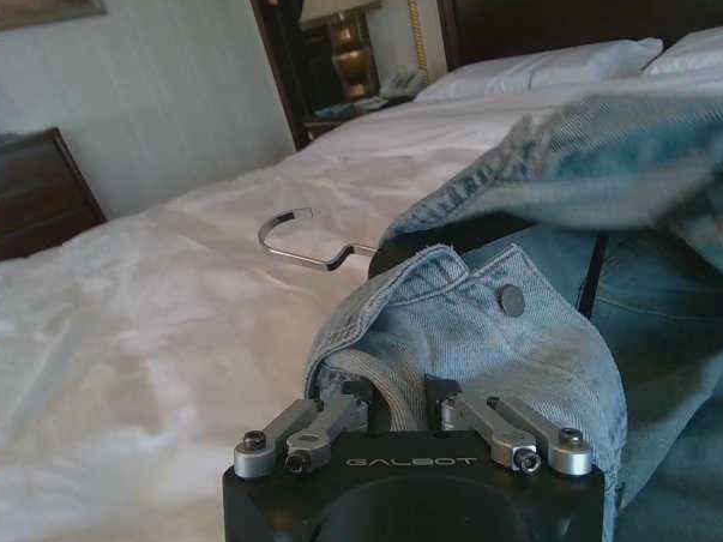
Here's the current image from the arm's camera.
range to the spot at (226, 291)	0.738 m.
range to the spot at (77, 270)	1.056 m.
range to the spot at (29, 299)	0.945 m.
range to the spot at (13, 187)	2.404 m.
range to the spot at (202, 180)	3.425 m.
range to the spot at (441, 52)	2.336 m.
